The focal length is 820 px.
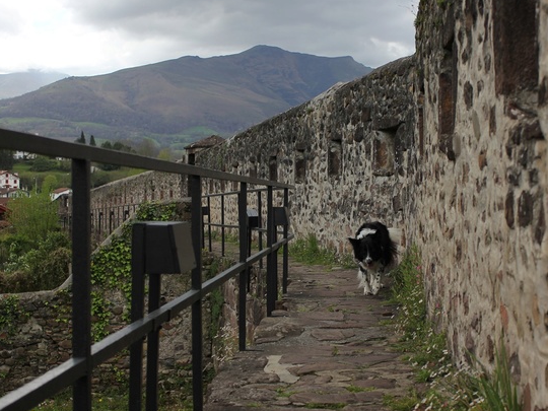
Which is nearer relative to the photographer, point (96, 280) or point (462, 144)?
point (462, 144)

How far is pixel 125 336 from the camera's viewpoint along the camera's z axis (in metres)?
2.43

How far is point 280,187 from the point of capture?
23.6 ft

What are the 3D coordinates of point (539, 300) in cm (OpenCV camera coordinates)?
(82, 30, 250)

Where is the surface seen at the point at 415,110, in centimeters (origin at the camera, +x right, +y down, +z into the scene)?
(137, -93, 787)

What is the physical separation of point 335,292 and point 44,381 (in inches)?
255

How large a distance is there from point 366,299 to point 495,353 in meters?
4.44

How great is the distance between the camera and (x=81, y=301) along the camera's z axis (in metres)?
2.07

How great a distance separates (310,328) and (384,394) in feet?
6.47

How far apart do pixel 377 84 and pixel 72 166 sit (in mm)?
8364

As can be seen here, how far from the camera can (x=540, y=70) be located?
246 centimetres

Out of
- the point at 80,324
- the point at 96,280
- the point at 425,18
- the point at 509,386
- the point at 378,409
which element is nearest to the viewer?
the point at 80,324

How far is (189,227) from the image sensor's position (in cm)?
287

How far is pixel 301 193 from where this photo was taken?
14330mm

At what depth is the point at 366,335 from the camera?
19.3 feet

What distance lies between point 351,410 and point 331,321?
256 cm

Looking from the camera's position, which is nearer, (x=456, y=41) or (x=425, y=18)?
(x=456, y=41)

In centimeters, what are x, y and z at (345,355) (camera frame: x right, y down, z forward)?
(46, 96, 521)

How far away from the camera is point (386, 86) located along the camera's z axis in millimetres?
9739

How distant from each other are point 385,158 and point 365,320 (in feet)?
12.8

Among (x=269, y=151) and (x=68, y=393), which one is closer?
(x=68, y=393)

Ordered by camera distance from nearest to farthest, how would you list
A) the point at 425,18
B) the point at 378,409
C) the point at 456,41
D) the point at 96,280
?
the point at 378,409, the point at 456,41, the point at 425,18, the point at 96,280

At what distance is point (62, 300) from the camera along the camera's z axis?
13.2 meters
